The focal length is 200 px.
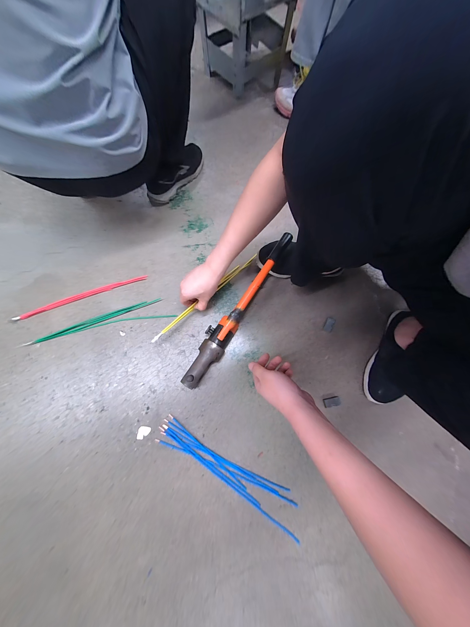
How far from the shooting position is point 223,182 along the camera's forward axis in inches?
28.82

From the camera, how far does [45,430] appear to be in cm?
51.5

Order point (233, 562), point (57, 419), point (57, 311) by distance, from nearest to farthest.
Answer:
1. point (233, 562)
2. point (57, 419)
3. point (57, 311)

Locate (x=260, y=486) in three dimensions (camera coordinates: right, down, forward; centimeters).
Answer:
(6.1, 42.4, 49.3)

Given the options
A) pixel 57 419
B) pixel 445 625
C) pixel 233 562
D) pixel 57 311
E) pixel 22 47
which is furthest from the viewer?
pixel 57 311

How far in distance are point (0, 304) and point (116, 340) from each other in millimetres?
370

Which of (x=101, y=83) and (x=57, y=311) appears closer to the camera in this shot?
(x=101, y=83)

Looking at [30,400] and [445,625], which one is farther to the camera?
[30,400]

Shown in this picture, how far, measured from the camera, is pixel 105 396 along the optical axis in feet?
1.767

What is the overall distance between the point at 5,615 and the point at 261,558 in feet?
1.838

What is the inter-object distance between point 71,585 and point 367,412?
79.4cm

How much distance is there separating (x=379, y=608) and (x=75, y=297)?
1062 mm

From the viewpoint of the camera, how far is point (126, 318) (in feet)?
1.934

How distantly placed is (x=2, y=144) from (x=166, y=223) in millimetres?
364

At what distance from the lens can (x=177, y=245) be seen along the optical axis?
65.5 cm

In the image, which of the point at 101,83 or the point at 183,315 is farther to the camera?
the point at 183,315

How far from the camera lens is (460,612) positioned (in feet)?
0.499

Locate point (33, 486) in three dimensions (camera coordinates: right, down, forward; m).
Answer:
(-0.487, 0.418, 0.485)

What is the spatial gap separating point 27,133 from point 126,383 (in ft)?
1.818

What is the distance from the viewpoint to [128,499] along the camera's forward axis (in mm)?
483

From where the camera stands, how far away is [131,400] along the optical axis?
1.759 ft

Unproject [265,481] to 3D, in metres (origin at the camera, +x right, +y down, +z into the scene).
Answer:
(0.076, 0.415, 0.495)

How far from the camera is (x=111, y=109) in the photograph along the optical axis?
0.369m
